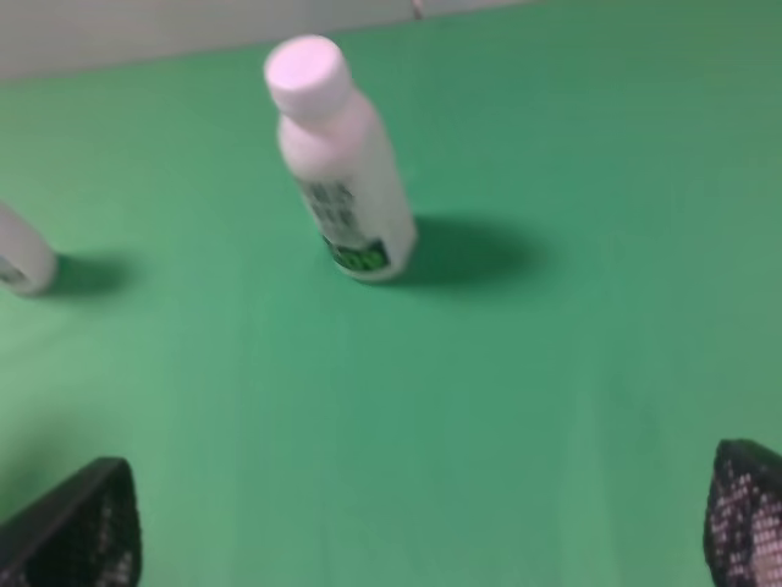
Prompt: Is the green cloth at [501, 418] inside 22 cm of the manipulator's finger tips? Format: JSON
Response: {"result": false}

